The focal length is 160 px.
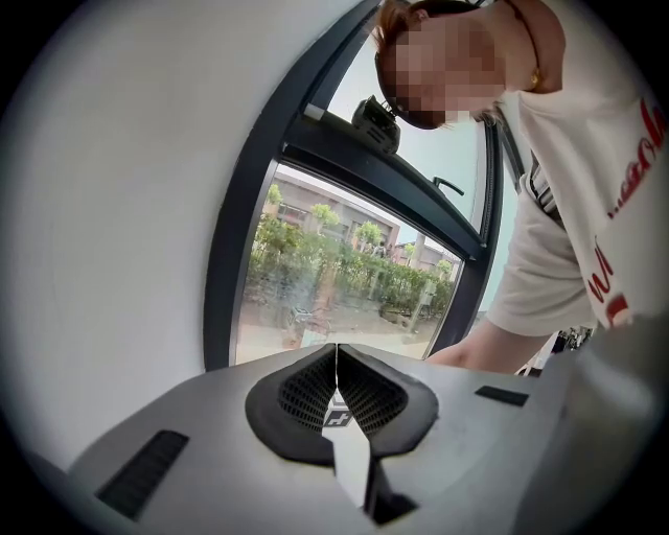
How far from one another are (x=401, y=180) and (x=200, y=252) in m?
0.410

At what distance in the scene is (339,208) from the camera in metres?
0.386

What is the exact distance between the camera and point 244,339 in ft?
1.164

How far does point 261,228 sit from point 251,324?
239mm

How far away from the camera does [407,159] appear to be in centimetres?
39.4

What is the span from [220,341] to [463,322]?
889mm

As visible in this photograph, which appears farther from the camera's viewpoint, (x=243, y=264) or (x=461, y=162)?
(x=461, y=162)

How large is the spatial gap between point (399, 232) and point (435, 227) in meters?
0.110

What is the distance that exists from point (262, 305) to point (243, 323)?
0.069 m

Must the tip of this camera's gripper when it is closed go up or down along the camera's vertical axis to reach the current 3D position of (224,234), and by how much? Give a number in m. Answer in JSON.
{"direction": "up", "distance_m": 0.090}

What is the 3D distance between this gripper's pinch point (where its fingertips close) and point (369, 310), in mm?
419

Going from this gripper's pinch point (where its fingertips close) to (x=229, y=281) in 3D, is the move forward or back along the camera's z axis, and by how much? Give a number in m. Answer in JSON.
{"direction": "forward", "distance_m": 0.079}

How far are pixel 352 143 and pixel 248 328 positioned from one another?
483 millimetres

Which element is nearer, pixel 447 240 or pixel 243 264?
pixel 243 264

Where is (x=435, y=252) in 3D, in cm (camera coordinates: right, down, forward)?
(39.2, -4.4, 56.8)

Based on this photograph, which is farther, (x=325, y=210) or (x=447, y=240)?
(x=447, y=240)

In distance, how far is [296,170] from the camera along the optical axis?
0.321m

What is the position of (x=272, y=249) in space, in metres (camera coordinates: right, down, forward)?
(-0.146, -0.032, 0.343)

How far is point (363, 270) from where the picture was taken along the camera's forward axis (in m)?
0.459

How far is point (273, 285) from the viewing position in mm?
362

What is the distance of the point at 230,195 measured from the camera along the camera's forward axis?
169 mm

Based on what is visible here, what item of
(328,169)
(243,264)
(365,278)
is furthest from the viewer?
(365,278)

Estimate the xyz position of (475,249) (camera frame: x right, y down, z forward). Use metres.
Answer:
(0.603, -0.061, 0.557)

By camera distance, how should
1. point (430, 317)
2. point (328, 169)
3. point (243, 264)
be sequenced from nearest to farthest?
1. point (243, 264)
2. point (328, 169)
3. point (430, 317)

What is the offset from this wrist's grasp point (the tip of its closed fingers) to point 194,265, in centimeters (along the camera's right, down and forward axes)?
(-19.3, -5.0, 5.6)

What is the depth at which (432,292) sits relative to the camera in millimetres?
620

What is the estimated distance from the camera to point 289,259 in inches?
14.41
